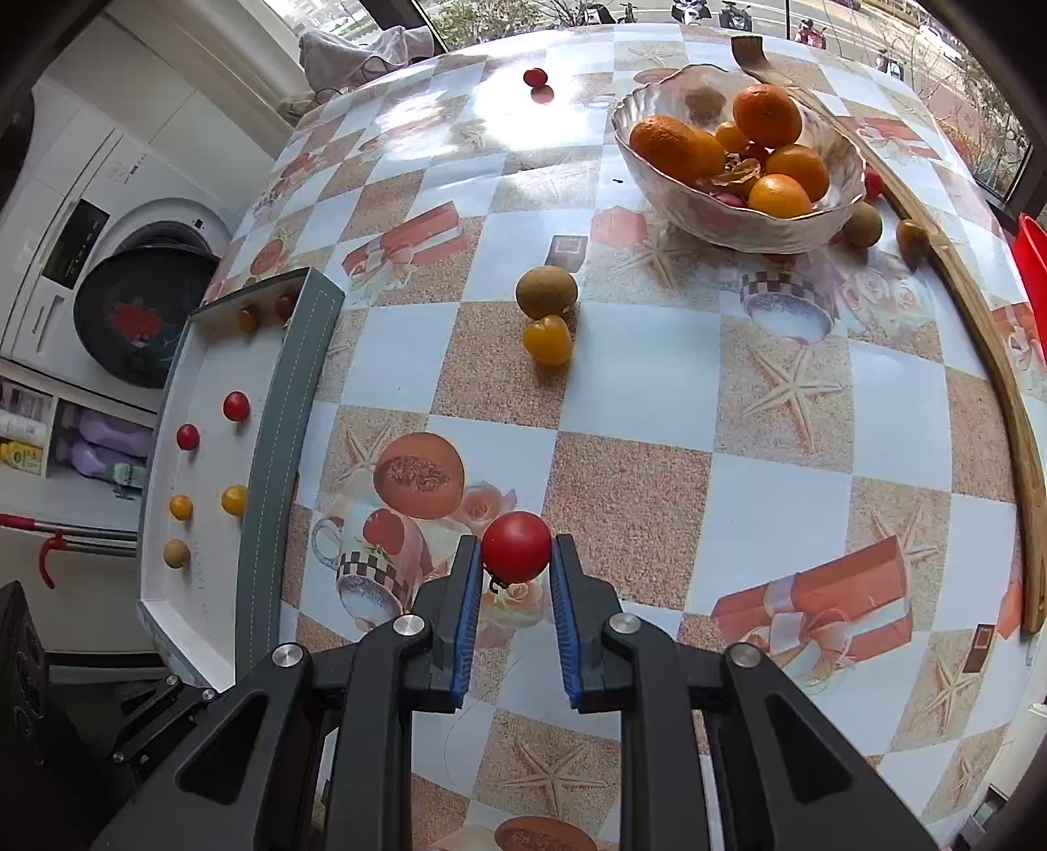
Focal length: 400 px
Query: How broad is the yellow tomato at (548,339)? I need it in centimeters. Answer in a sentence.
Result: Edge to edge, the yellow tomato at (548,339) spans 2.0 centimeters.
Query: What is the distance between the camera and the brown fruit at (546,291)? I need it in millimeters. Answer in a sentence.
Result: The brown fruit at (546,291) lies at roughly 165 millimeters from the camera.
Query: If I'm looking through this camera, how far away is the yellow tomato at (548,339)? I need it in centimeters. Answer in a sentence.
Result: From the lens, the yellow tomato at (548,339) is about 16.4 centimeters away.
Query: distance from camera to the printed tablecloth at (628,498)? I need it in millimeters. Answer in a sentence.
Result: The printed tablecloth at (628,498) appears at a camera distance of 156 millimeters.
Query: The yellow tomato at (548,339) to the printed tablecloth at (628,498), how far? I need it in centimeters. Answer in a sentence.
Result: The direct distance between the yellow tomato at (548,339) and the printed tablecloth at (628,498) works out to 7.3 centimeters.
